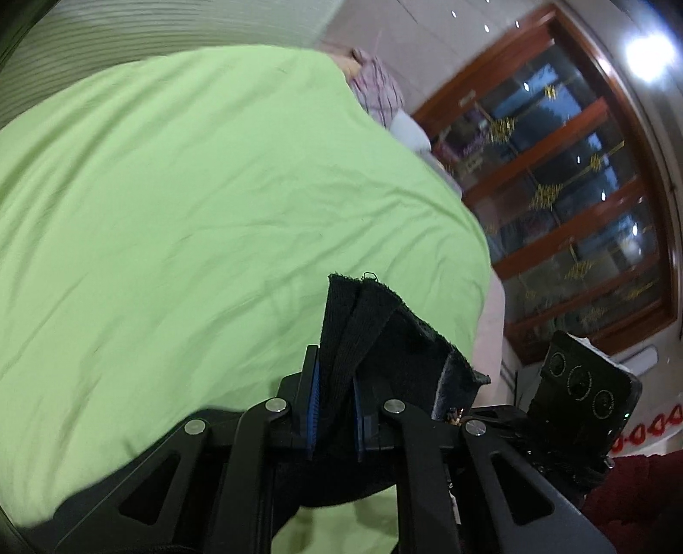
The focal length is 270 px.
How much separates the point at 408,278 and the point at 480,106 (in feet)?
6.073

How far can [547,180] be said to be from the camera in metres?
1.355

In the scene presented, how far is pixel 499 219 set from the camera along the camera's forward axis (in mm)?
1766

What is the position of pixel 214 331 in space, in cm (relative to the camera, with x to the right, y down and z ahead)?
(-10.3, 4.4, 19.6)

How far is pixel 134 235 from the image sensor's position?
179 mm

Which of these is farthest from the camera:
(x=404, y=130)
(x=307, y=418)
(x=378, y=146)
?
(x=404, y=130)

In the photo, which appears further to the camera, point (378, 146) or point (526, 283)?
point (526, 283)

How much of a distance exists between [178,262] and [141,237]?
4.4cm

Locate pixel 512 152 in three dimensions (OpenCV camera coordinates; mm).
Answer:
(1220, -896, 1460)

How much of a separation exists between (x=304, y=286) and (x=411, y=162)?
38.2 centimetres

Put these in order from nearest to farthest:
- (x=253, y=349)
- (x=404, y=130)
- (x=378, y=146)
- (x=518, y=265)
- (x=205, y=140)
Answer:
(x=253, y=349) < (x=205, y=140) < (x=378, y=146) < (x=404, y=130) < (x=518, y=265)

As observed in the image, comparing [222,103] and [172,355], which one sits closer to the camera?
[172,355]

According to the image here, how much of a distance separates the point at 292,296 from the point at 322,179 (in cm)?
17.5

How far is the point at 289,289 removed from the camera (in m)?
0.256

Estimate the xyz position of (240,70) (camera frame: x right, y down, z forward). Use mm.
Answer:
(-167, -350, 324)

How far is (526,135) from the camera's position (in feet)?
4.334

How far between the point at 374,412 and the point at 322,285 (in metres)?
0.205

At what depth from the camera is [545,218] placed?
1.494m

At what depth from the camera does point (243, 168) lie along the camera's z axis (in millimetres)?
281

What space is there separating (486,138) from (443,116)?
0.349 m

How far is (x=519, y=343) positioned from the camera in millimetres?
2153

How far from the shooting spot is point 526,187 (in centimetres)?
149.7

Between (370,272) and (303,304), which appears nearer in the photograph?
(303,304)
